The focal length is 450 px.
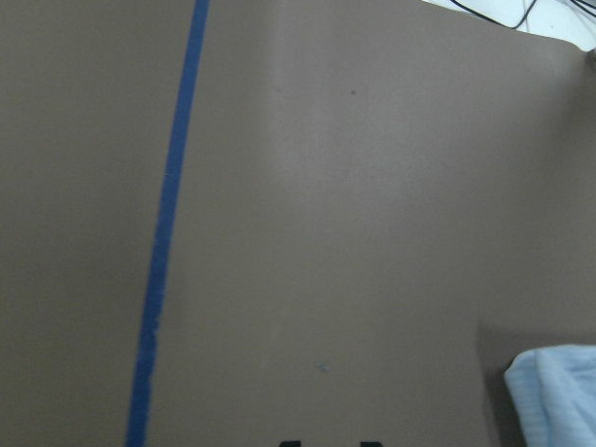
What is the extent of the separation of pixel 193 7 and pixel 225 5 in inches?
0.97

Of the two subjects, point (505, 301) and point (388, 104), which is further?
point (388, 104)

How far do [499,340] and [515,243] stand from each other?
0.08 metres

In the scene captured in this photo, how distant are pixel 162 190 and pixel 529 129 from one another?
0.31 metres

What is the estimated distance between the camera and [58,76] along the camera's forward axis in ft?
1.00

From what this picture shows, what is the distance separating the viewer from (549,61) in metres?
0.43

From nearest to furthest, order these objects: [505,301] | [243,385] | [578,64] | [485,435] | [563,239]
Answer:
[243,385], [485,435], [505,301], [563,239], [578,64]

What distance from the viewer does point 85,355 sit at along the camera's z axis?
9.99 inches

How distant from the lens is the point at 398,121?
0.36m

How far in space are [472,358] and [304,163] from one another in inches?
6.99

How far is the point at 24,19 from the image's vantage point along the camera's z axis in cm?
31.1

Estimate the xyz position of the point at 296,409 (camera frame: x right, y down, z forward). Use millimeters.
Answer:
(-1, 112, 271)

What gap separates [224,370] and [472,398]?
0.16 metres

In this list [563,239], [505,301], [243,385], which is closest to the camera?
[243,385]

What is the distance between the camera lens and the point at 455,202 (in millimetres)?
347

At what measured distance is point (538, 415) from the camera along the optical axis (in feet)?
0.99

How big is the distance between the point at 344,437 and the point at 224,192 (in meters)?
0.17

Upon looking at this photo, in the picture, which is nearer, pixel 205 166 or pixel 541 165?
pixel 205 166

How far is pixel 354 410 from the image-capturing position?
0.28m

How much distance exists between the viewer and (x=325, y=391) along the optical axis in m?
0.28

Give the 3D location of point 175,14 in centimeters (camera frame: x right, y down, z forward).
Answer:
(-9.2, -15.8, 34.2)

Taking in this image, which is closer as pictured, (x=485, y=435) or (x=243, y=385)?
(x=243, y=385)

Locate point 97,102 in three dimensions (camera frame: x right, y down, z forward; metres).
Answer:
(-0.134, -0.081, 0.304)
